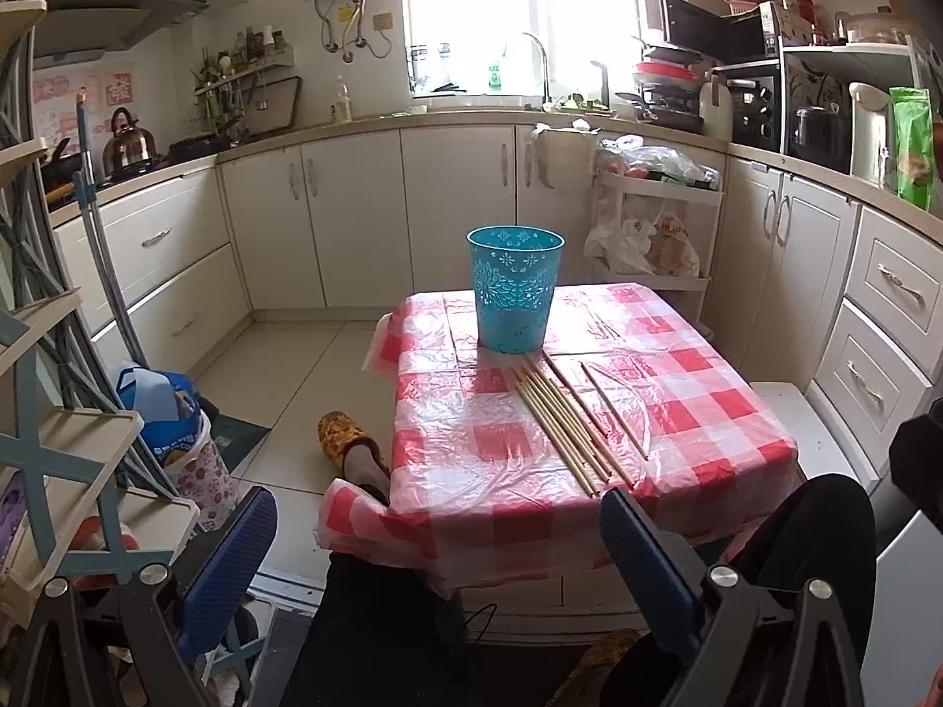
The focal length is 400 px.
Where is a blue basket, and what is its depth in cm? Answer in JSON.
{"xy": [514, 290], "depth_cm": 50.8}
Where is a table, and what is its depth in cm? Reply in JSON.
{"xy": [731, 455], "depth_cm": 36.1}
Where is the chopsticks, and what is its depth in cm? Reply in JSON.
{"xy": [562, 416], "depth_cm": 44.9}
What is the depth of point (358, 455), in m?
0.911
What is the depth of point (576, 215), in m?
1.190
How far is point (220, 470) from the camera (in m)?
0.782
